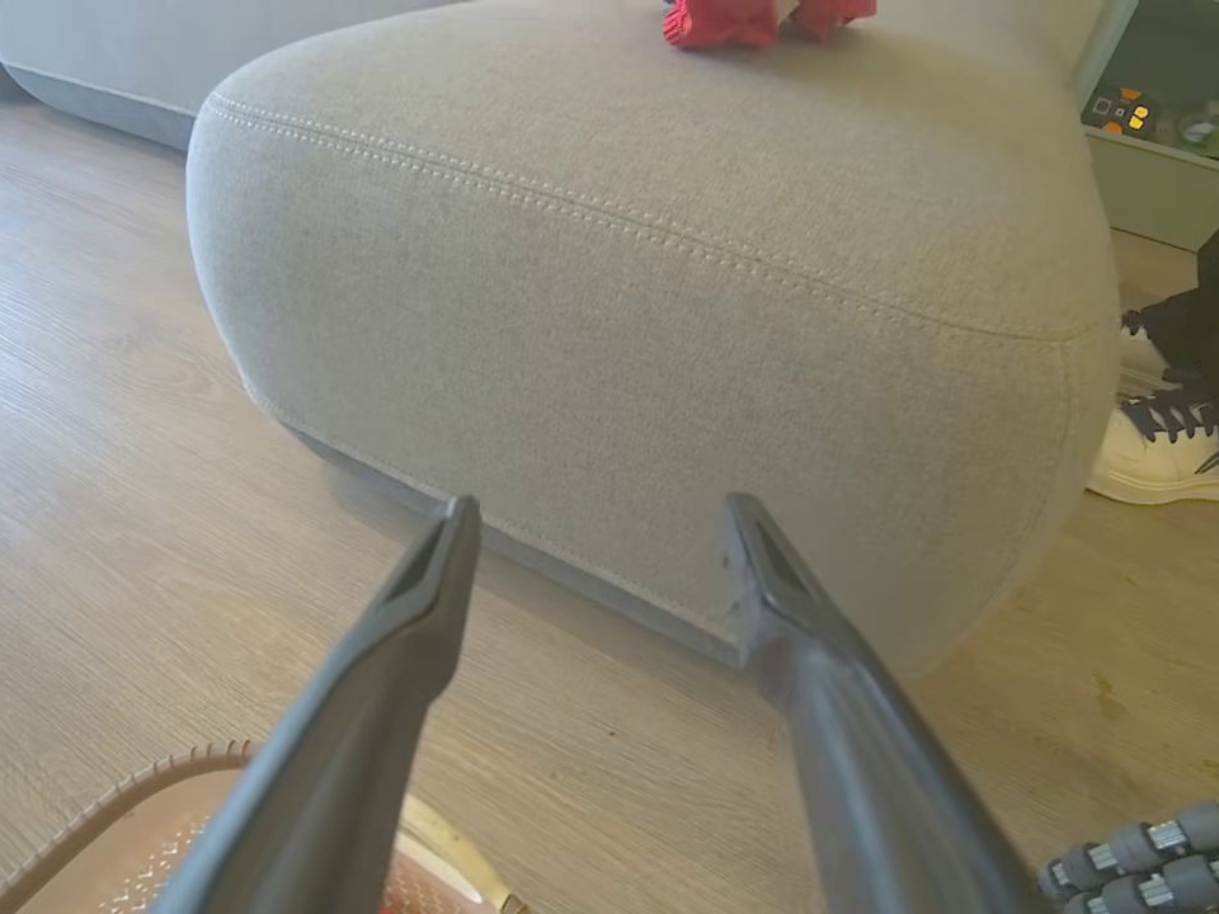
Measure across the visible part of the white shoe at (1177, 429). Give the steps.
True span ≈ 12.3 cm
Edge pixels: (1176, 388), (1179, 499)
Apparent span = sqrt((1179 - 1176)^2 + (499 - 388)^2) = 111 px
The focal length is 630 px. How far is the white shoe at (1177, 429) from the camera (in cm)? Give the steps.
Depth = focal length * true span / apparent span = 630 * 12.3 / 111 = 69.8 cm
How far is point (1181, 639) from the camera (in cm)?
55.4
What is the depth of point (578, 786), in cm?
41.9
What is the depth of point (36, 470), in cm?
55.5
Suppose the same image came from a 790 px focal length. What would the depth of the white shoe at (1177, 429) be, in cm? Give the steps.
Depth = focal length * true span / apparent span = 790 * 12.3 / 111 = 87.5 cm
